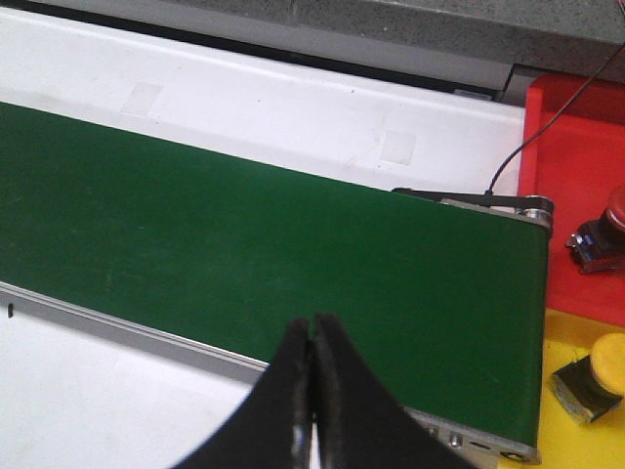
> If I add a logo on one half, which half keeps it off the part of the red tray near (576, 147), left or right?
Left.
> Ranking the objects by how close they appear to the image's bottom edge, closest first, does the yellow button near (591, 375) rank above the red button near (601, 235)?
Yes.
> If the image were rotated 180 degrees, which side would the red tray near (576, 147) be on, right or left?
Left.
